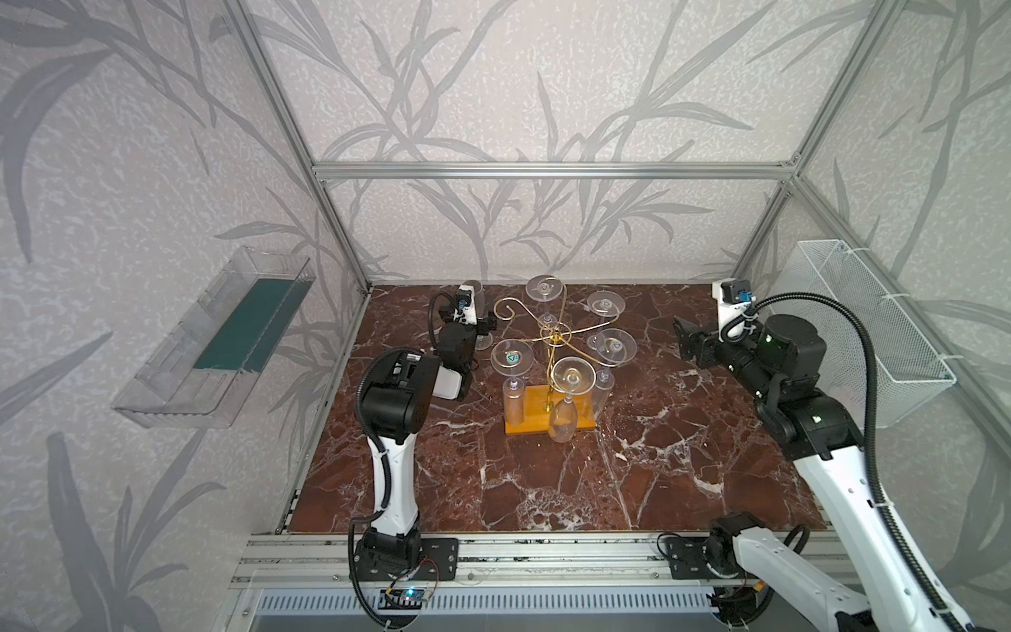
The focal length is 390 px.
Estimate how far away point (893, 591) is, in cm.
38.4
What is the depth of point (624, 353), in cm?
66.3
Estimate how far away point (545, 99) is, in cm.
86.5
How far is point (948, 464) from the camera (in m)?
0.64
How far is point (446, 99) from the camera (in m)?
0.86
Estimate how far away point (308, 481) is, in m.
0.86
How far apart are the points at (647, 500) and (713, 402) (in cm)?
31.5
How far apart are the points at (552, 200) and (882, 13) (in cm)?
72.9
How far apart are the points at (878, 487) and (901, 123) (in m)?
0.69
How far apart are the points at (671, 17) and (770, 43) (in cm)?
21.7
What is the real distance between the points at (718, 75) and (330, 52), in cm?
80.8
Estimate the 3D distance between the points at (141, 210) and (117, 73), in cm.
18.2
